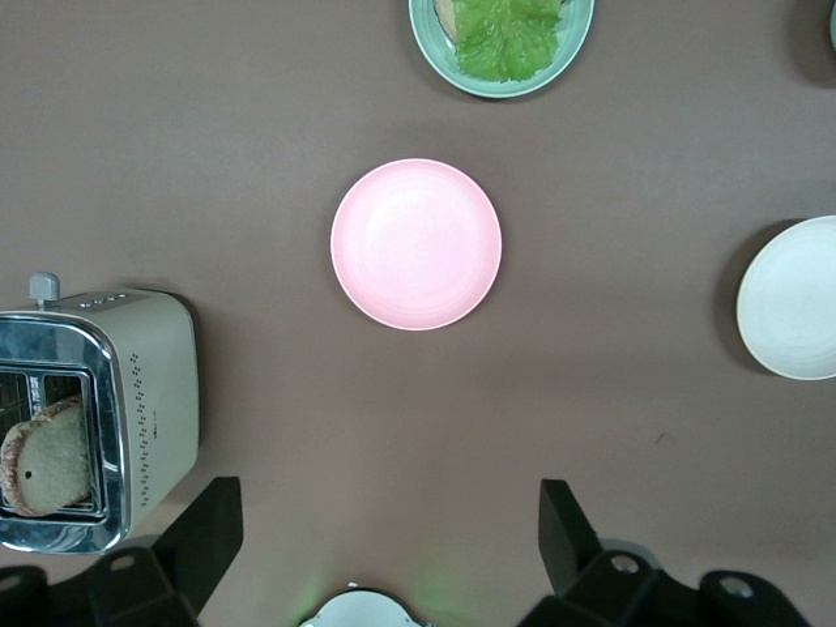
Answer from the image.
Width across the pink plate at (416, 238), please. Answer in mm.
About 198 mm
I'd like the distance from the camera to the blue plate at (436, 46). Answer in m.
About 0.557 m
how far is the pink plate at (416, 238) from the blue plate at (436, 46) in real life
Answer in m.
About 0.213 m
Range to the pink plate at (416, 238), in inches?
About 24.0 in
